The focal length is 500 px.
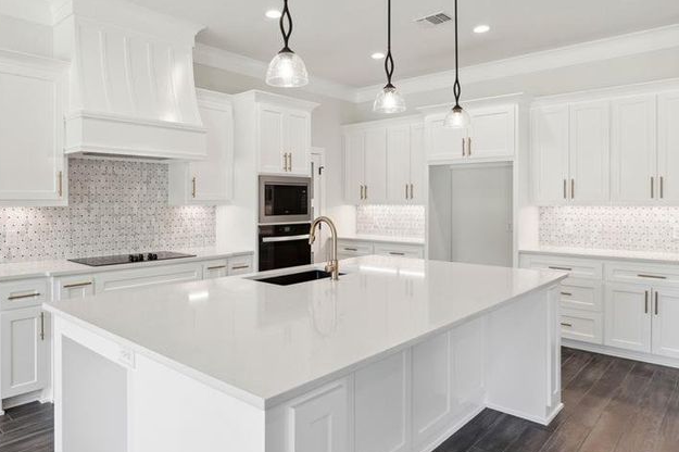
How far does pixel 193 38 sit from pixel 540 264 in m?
3.81

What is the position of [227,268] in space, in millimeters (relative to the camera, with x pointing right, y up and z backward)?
(-1020, -385, -4471)

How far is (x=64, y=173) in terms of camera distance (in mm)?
3519

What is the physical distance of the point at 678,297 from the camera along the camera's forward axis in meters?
4.27

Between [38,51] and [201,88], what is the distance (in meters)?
1.45

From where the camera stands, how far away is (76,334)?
206 cm

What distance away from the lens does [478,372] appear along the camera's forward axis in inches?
131

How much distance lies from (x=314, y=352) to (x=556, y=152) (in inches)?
164

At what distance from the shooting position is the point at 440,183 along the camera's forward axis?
569 cm

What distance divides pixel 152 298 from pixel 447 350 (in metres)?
1.64

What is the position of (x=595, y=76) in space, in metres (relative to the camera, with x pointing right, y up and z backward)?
(2.46, 1.45, -4.99)

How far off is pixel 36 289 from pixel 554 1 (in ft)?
14.1

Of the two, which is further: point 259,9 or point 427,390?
point 259,9

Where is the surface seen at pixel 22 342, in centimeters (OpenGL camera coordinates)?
(-209, -77, -317)

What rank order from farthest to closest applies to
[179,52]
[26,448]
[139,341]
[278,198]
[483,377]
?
[278,198], [179,52], [483,377], [26,448], [139,341]

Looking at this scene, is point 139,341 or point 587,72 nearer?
point 139,341

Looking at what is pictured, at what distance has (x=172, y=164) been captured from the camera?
4463 mm

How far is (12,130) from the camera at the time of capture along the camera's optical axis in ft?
10.6

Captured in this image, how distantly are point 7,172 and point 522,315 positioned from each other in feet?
11.6

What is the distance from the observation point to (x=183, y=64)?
4.12 meters

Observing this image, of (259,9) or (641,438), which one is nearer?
(641,438)

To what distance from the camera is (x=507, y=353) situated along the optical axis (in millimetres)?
3350

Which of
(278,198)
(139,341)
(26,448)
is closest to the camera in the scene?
(139,341)
